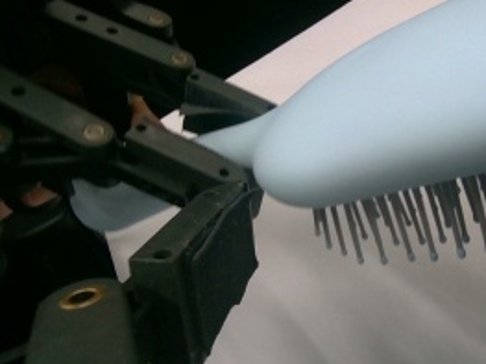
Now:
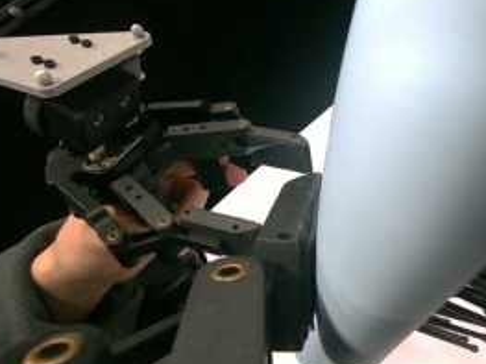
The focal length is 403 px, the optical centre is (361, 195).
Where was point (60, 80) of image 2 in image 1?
out of view
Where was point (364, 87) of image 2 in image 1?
moved
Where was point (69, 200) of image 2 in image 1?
out of view
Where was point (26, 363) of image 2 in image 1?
out of view
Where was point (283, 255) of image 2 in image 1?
moved
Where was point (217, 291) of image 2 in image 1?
on the gripper
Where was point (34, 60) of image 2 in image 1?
out of view
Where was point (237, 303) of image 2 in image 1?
on the gripper
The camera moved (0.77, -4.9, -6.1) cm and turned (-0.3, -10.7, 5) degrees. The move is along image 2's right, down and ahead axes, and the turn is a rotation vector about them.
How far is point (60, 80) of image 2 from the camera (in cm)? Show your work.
Same point in image 1: out of view, so can't triangulate
Estimated depth ≈ 18.0 cm
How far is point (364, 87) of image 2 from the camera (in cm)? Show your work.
Same point in image 1: it moved, so can't triangulate
Estimated depth ≈ 4.8 cm
